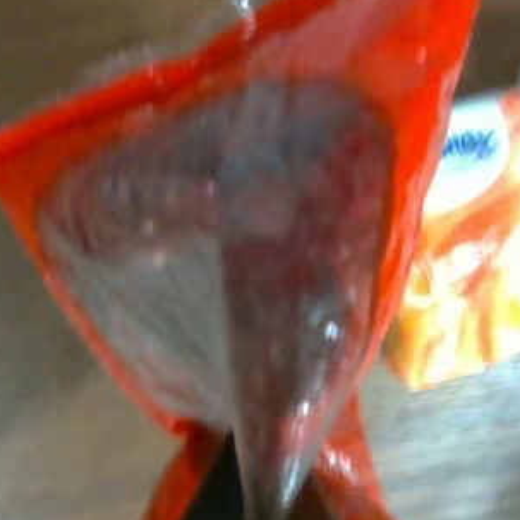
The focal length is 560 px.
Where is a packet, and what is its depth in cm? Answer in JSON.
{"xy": [477, 309], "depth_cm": 16.6}
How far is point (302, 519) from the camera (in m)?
0.06
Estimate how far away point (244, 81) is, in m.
0.17
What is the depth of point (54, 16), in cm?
16.3
